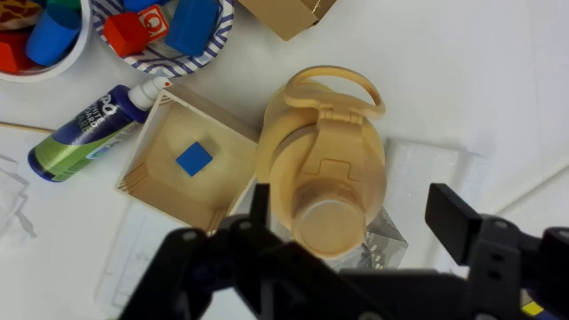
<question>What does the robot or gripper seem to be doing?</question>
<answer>It seems to be reaching down to grasp the peach-coloured bottle between its black jaws.</answer>
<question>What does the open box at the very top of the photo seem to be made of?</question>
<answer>It seems to be made of brown cardboard.</answer>
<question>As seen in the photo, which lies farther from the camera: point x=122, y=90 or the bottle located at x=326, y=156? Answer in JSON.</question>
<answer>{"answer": "point x=122, y=90"}</answer>
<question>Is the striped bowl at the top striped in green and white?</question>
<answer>No, its stripes are blue and white.</answer>
